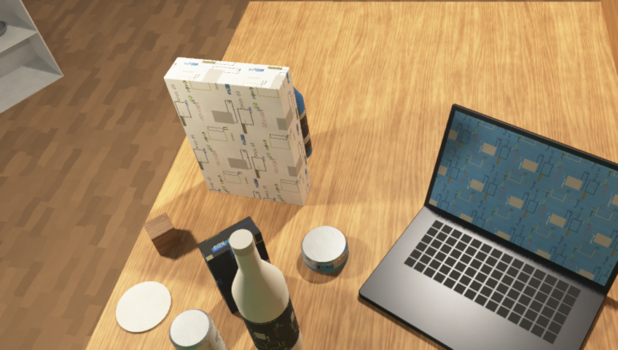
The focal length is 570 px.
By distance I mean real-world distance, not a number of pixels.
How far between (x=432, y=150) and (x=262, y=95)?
425mm

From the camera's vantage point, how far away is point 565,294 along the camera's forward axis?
0.918 m

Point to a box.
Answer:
(243,127)

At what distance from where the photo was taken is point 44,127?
2452mm

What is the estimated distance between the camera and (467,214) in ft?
3.353

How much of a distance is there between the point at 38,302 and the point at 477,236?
4.881ft

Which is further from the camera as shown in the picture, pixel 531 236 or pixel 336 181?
pixel 336 181

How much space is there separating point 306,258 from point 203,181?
321 mm

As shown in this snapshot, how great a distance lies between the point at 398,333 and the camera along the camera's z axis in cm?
92.4

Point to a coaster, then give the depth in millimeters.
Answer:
(143, 307), 1012 millimeters

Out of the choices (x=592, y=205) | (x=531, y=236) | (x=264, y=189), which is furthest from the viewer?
(x=264, y=189)

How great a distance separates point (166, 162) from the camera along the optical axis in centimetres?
221.7

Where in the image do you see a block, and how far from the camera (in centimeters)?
(162,233), 105.4 centimeters

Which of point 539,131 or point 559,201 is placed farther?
point 539,131

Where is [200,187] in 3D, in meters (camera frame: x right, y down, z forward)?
(-0.228, 0.025, 1.191)

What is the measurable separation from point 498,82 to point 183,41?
1.845 meters

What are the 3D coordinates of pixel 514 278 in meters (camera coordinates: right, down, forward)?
(0.342, 0.173, 0.948)

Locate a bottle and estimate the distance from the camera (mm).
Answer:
(263, 298), 768 mm

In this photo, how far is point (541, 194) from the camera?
92.8 cm

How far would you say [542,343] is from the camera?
872 mm

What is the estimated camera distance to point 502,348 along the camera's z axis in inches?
34.44
